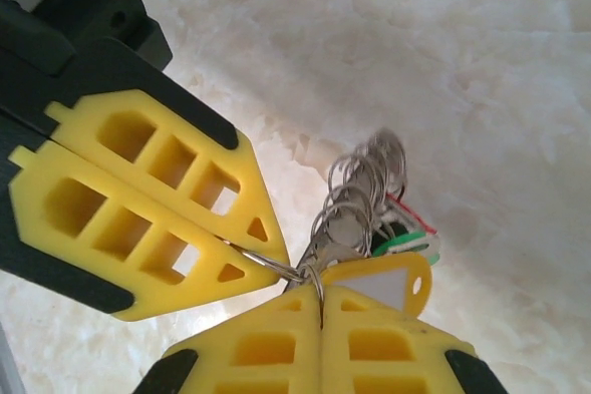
- Does the end effector need a leftward or rightward shift to align with the red tag near column 417, row 220?
= right
- How far to go forward till I'm level with the red tag near column 417, row 220, in cm?
= 12.5
